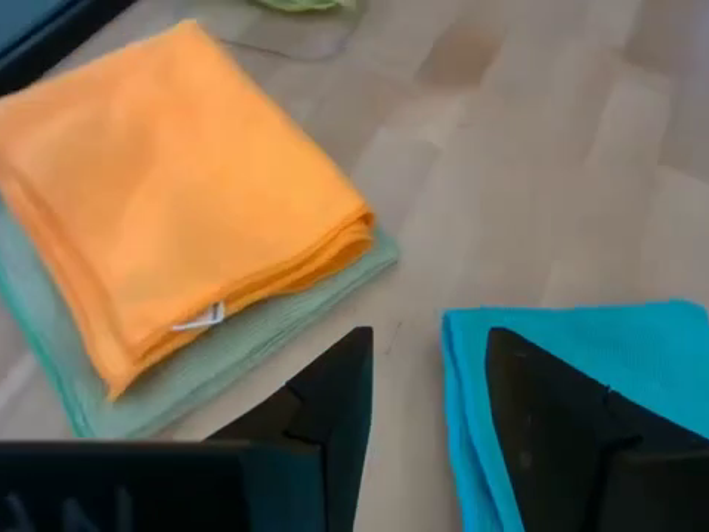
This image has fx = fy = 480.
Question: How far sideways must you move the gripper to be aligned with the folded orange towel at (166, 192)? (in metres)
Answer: 0.133 m to the left

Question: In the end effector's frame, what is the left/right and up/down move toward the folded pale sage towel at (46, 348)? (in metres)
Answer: 0.179 m to the left / 0.060 m down

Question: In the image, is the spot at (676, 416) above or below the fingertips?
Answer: below

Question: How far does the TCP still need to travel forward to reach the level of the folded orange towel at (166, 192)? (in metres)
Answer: 0.163 m

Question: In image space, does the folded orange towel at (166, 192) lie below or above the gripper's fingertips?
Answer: above

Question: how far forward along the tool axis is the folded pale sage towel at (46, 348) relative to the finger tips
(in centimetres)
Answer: 10.9 cm

